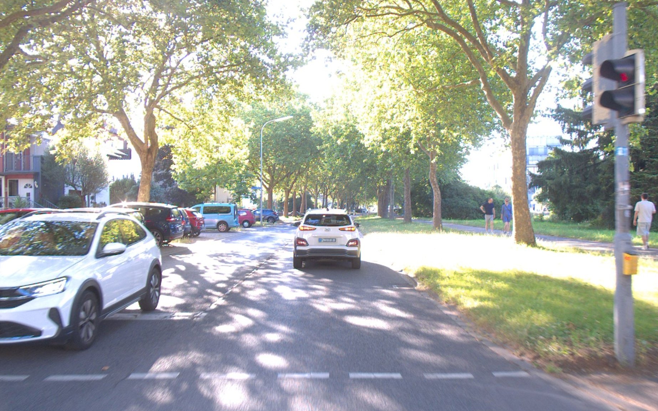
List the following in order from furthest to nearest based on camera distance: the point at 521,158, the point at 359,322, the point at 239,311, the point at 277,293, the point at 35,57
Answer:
the point at 521,158
the point at 35,57
the point at 277,293
the point at 239,311
the point at 359,322

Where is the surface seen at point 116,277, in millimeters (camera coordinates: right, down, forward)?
(-2691, 866, 7299)

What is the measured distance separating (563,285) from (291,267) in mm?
7720

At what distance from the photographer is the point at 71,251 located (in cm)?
684

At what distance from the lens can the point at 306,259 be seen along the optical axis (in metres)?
14.6

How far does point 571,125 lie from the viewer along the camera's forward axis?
137 ft

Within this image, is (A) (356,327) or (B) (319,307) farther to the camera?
(B) (319,307)

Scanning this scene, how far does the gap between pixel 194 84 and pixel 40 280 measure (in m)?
20.3

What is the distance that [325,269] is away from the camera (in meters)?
15.3

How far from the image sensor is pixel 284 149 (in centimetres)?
6290

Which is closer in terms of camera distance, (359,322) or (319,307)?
(359,322)

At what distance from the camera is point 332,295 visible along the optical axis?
34.2ft

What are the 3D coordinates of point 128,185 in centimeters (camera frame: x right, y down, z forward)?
(-1998, -188, 5729)

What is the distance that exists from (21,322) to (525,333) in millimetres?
5363

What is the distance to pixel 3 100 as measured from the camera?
1763 cm

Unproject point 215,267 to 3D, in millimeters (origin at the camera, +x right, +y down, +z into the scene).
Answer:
(-3068, 1611, 15616)

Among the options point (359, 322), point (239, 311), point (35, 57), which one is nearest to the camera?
point (359, 322)

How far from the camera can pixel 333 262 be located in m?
15.3

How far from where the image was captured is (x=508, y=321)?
7.35 meters

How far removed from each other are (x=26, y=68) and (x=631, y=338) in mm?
16801

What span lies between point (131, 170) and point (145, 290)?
55298mm

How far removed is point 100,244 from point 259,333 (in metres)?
2.22

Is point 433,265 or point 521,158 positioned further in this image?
point 521,158
